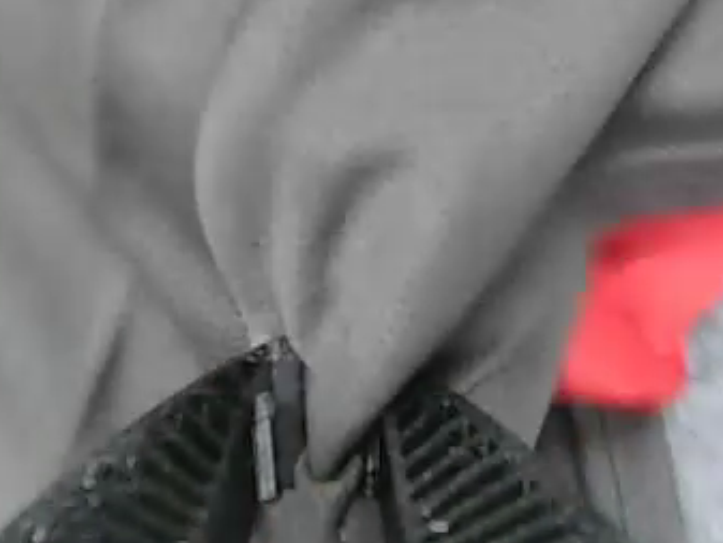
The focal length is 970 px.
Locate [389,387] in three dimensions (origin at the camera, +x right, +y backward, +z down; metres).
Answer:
(0.003, -0.118, 0.014)

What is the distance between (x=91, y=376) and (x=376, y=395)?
3.04 inches

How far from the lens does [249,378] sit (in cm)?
11.7

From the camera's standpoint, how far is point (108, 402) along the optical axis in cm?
17.8

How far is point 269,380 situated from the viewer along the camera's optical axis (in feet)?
0.39

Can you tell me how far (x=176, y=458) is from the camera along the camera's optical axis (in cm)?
10.3

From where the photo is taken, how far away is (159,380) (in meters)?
0.18

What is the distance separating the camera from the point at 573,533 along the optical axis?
90 millimetres

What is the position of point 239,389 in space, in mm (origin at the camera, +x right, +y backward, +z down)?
(-14, -115, 14)

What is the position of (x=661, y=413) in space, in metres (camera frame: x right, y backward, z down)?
(0.058, -0.192, 0.027)

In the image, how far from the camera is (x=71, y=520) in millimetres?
93

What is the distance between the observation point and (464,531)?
92 mm

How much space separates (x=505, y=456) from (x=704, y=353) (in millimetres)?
103

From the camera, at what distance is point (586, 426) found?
0.19 meters
